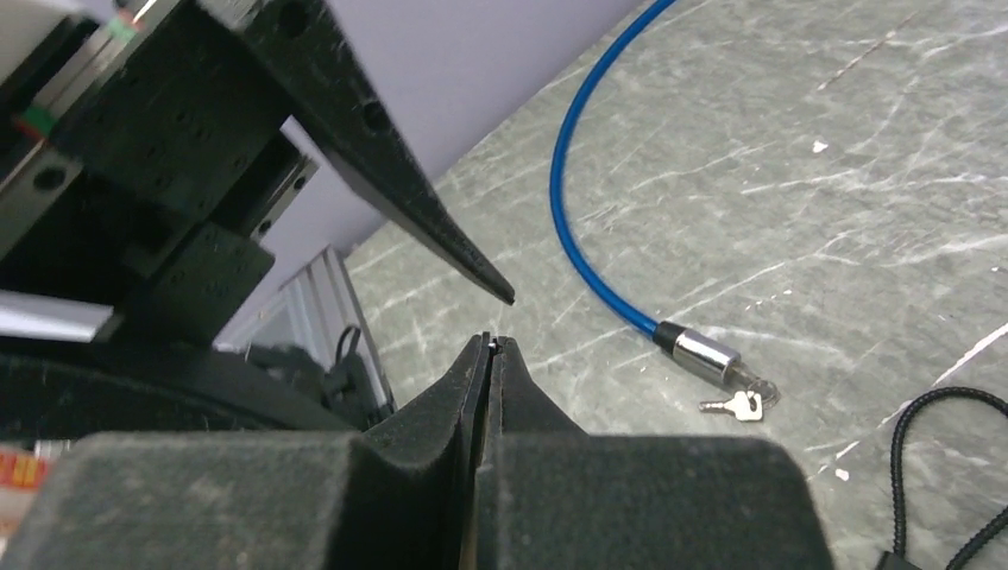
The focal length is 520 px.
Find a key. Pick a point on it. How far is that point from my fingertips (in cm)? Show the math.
Where the fingertips would meet: pixel (493, 347), depth ~ 14.9 cm
Key: pixel (743, 406), depth ~ 34.8 cm
Forward = object depth - fingertip depth = 34.8 - 14.9 = 19.9 cm
Right of the fingertips ~ 16.2 cm
Down from the fingertips ~ 6.5 cm
Distance = sqrt(forward**2 + right**2 + down**2) = sqrt(19.9**2 + 16.2**2 + 6.5**2) = 26.5 cm
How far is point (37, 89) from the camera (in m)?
0.102
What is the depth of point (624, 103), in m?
0.557
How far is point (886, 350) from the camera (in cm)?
32.6
